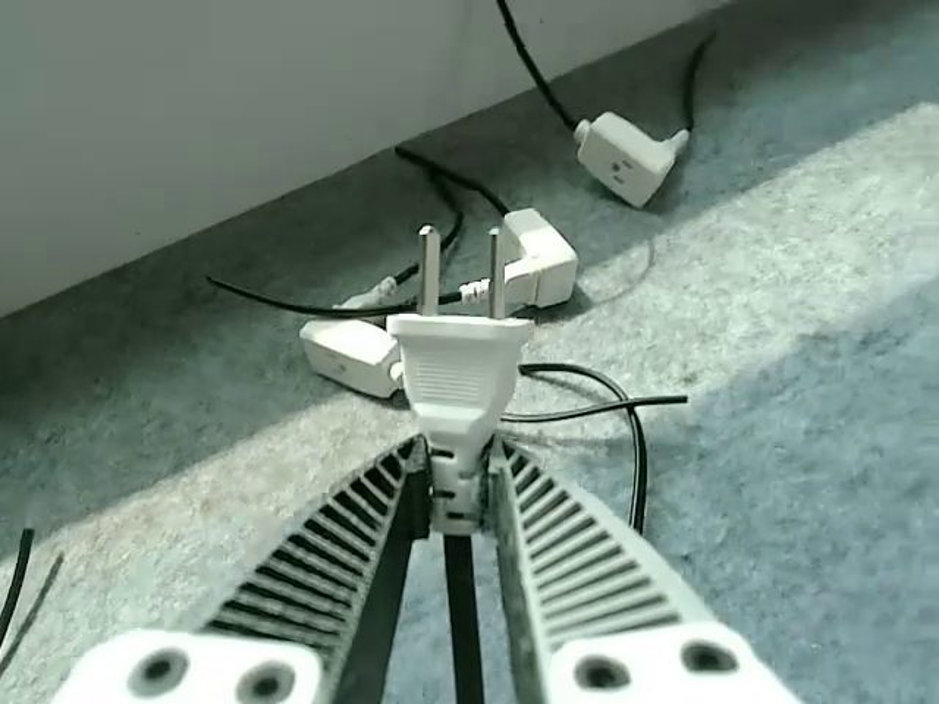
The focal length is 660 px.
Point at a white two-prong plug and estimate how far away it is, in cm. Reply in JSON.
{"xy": [458, 358], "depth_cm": 12.4}
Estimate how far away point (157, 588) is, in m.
0.274
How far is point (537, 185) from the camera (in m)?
0.412
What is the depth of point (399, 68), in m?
0.431
